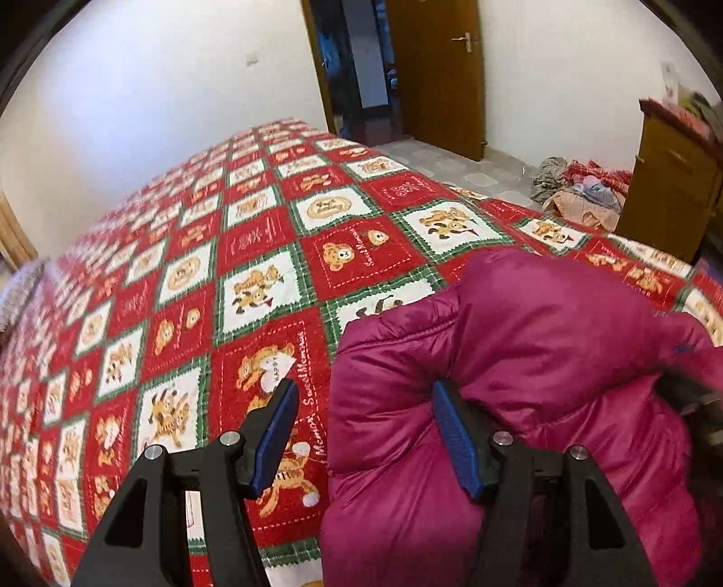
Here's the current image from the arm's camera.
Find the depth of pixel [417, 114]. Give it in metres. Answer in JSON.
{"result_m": 2.00}
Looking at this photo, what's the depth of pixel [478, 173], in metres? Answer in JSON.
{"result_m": 1.61}
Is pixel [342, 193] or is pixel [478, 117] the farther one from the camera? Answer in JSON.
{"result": "pixel [478, 117]"}
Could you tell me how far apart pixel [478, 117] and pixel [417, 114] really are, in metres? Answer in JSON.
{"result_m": 0.72}
